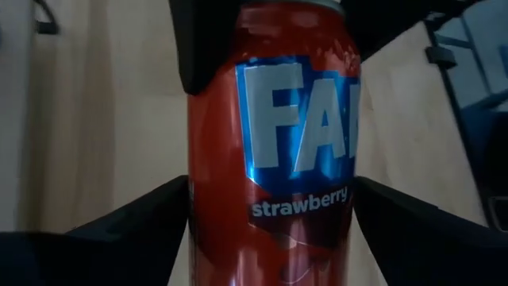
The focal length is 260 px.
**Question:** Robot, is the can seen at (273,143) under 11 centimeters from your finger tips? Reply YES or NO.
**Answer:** YES

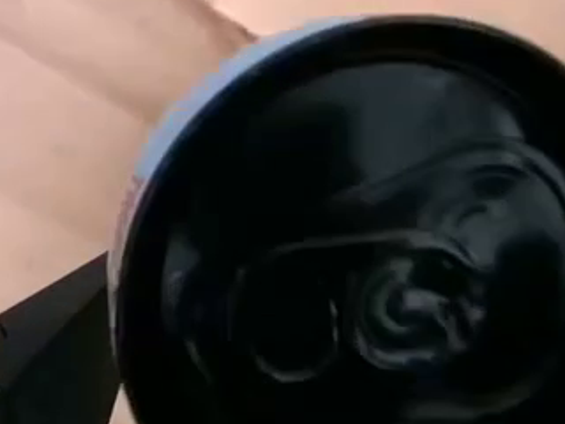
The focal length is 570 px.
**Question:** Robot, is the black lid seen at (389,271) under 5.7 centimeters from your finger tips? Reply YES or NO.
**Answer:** YES

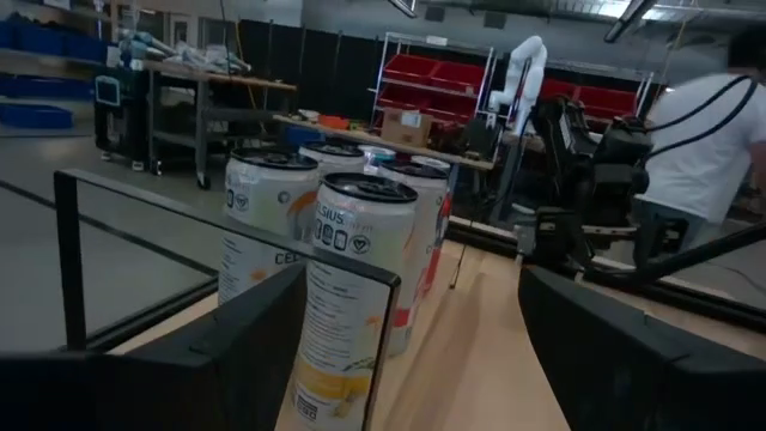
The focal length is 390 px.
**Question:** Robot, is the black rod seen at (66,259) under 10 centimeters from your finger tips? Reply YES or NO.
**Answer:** NO

